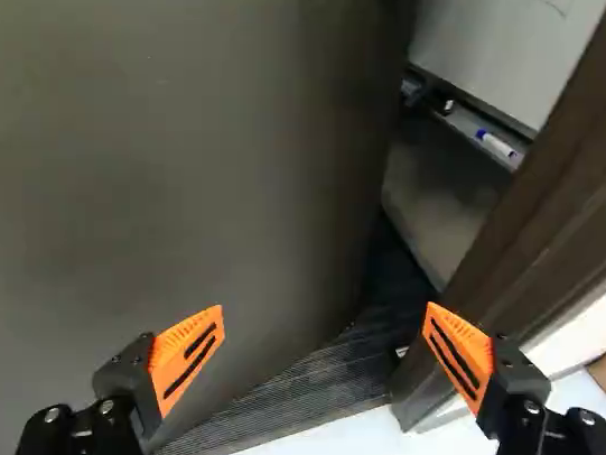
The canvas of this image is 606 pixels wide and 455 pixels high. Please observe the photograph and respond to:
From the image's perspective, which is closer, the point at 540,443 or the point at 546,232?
the point at 540,443

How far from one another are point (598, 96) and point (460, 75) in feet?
2.156

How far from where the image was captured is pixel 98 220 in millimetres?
335

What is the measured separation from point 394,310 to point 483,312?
29.59 inches

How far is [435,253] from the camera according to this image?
1.097 m

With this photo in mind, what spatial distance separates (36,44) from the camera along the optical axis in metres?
0.237

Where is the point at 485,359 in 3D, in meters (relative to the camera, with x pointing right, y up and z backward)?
(0.086, -0.062, -0.116)

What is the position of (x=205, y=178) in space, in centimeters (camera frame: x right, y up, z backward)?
(-13.3, 6.6, -38.1)

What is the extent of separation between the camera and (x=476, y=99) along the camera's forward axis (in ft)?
2.244

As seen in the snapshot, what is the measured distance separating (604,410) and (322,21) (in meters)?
1.247

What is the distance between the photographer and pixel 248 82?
1.123 feet

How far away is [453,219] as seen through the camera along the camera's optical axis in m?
0.988

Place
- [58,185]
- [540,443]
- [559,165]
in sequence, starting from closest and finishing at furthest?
[540,443]
[559,165]
[58,185]

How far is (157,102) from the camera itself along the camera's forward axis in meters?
0.306

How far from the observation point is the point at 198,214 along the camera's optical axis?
0.403m

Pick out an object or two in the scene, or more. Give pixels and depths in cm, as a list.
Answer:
- dark door (152, 170): 34.0 cm
- whiteboard tray (466, 121): 71.8 cm

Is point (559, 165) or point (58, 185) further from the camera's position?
point (58, 185)

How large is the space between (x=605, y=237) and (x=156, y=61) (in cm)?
43.4
